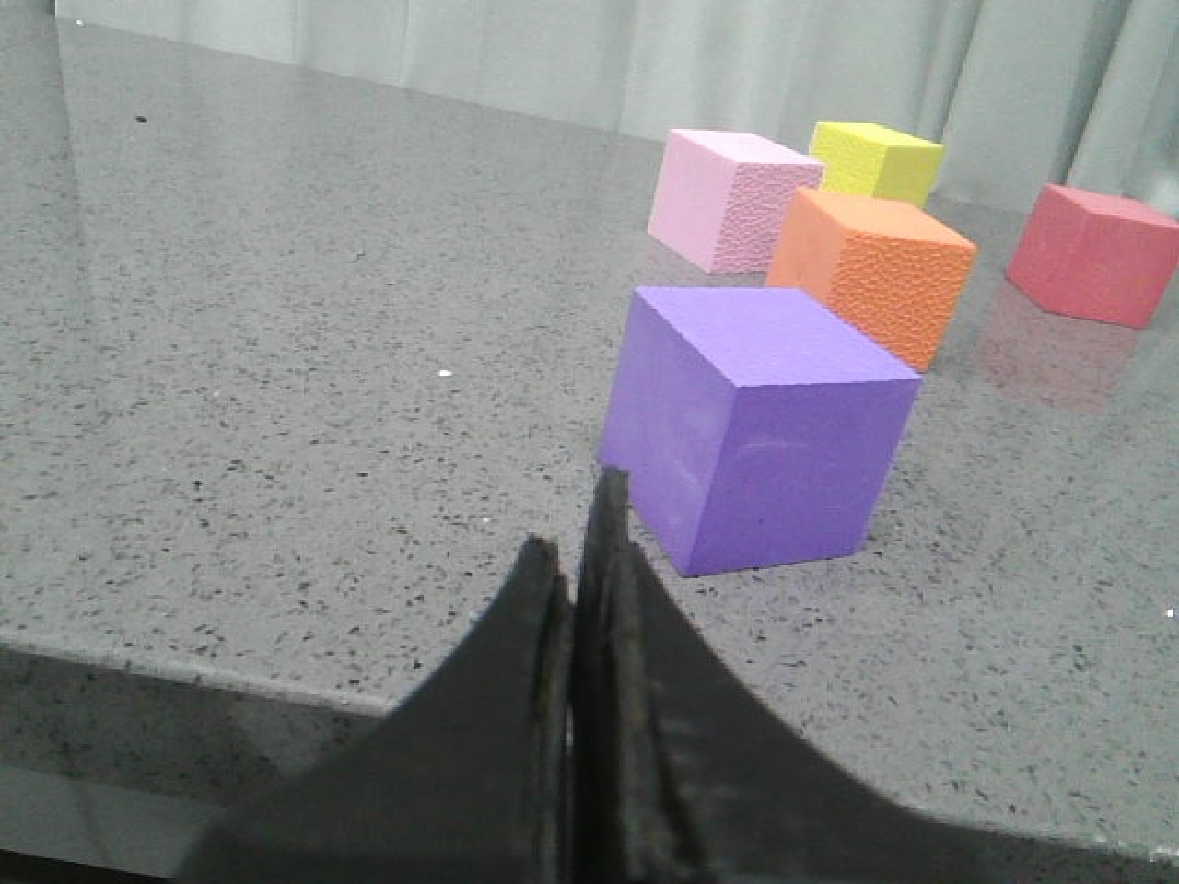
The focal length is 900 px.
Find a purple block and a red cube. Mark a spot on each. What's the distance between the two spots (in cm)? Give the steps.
Purple block: at (756, 422), depth ~ 22.4 cm
Red cube: at (1098, 253), depth ~ 50.2 cm
Difference across the image ~ 25.4 cm
Depth difference = 50.2 - 22.4 = 27.8 cm
Total distance = sqrt(difference across the image**2 + depth difference**2) = sqrt(25.4**2 + 27.8**2) = 37.7 cm
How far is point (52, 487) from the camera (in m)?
0.231
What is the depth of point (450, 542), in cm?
23.9
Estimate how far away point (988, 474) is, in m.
0.329
